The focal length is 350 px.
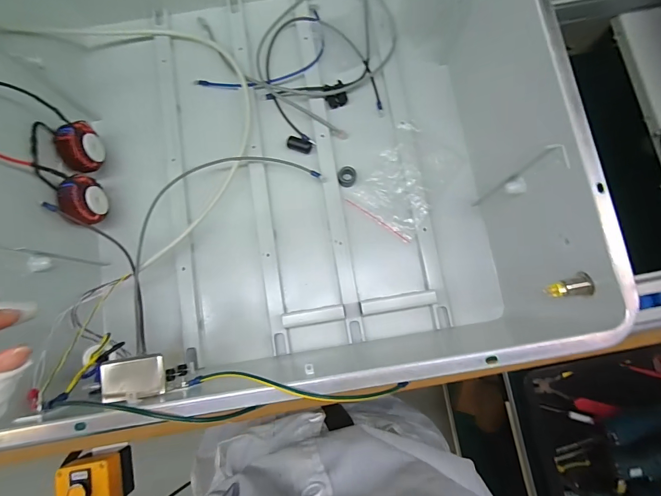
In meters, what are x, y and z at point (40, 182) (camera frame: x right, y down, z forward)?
(-0.369, -0.083, 0.441)

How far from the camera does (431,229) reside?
0.53 m

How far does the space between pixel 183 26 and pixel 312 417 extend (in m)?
0.67

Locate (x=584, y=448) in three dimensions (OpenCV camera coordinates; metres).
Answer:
(0.448, 0.352, 0.603)

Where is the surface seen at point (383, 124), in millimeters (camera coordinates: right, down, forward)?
(87, -202, 569)

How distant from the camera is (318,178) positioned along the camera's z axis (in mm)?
538

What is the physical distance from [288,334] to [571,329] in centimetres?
38.6

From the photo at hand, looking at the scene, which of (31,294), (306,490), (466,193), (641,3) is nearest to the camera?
(306,490)

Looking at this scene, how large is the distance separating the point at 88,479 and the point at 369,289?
52.2 cm

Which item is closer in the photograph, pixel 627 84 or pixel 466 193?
pixel 466 193

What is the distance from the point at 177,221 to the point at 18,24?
31.7cm

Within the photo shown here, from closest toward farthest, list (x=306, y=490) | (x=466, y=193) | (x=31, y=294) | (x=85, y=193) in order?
1. (x=306, y=490)
2. (x=31, y=294)
3. (x=85, y=193)
4. (x=466, y=193)

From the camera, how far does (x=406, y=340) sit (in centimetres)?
50.9

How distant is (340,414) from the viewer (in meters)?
0.47

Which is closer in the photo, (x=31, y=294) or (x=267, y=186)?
(x=31, y=294)

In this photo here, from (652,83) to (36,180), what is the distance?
3.912ft

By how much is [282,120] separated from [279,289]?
0.27 m

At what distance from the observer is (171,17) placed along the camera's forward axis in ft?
1.98

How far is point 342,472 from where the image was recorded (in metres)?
0.30

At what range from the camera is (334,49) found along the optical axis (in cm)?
58.9

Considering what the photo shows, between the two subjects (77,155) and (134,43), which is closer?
(77,155)

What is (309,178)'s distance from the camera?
1.780 ft

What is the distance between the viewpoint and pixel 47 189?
1.483 feet
